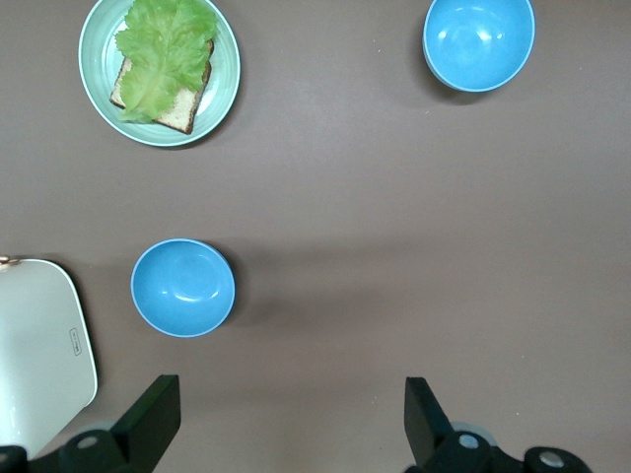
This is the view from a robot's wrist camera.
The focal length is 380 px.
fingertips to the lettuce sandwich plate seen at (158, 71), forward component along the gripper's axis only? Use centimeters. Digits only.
32.3

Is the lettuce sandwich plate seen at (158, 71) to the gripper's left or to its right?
left

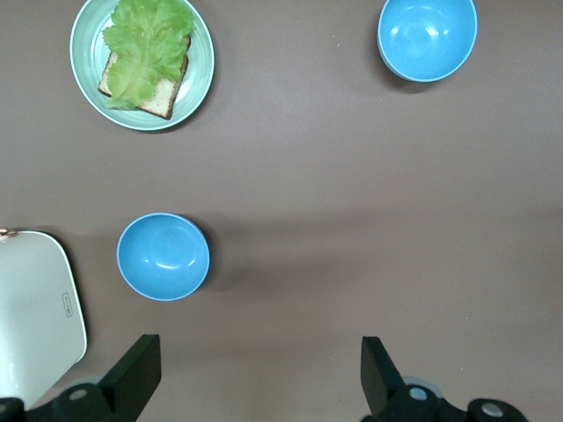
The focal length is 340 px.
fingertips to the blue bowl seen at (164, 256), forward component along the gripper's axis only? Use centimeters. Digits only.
37.4

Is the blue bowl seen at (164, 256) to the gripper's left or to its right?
left

